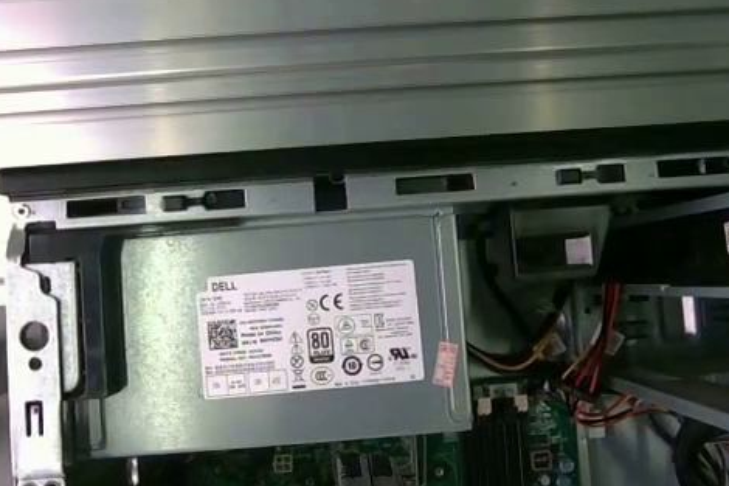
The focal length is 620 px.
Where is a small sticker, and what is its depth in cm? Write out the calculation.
Location: (447, 356)
Endpoints: (443, 385), (449, 343)
Size in pixels = sqrt((449 - 443)**2 + (385 - 343)**2) = 42 px
Physical size ~ 1.5 cm
Depth = focal length * physical size / size in pixels = 620 * 1.5 / 42 = 22.1 cm
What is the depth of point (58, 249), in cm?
20.5
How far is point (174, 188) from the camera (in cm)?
20.7
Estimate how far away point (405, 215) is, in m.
0.216
